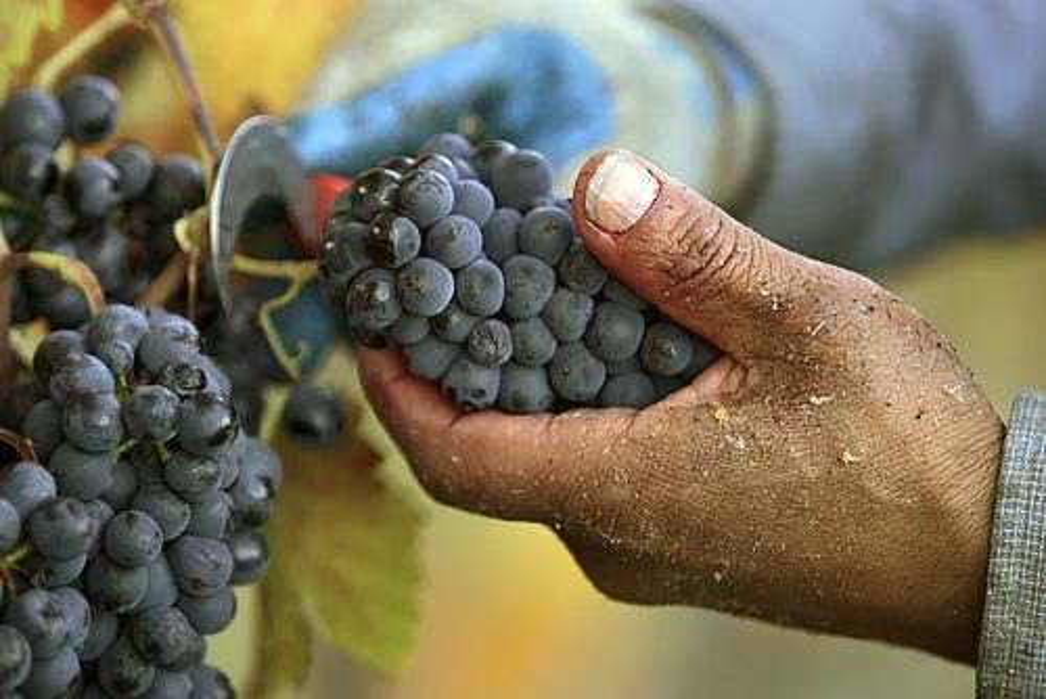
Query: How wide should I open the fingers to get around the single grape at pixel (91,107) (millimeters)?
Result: 13 millimeters
